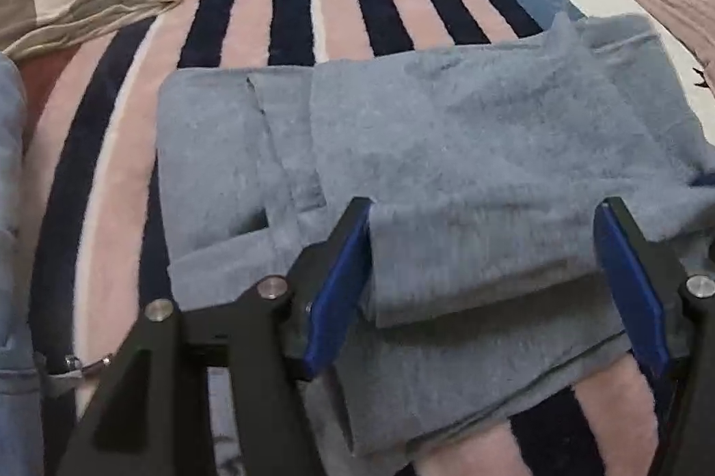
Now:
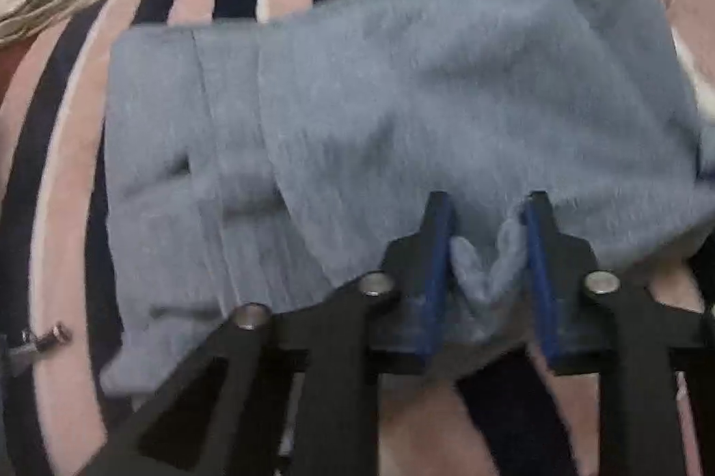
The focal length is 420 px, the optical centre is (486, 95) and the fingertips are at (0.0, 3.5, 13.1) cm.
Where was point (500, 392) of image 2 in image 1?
[549, 430]
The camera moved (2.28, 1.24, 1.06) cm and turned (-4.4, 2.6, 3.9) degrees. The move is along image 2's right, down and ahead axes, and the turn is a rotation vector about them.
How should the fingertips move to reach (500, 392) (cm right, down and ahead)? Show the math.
Match in image 1: (549, 430)
Lens distortion: too large to triangulate
Estimated depth ≈ 12.7 cm
Right of the camera ≈ 0.5 cm
Down from the camera ≈ 11.0 cm
Offset = (right, down, depth) − fingertips = (0.5, 11.0, 12.7) − (0.0, 3.5, 13.1) = (0.5, 7.5, -0.4) cm
Between the fingers? no
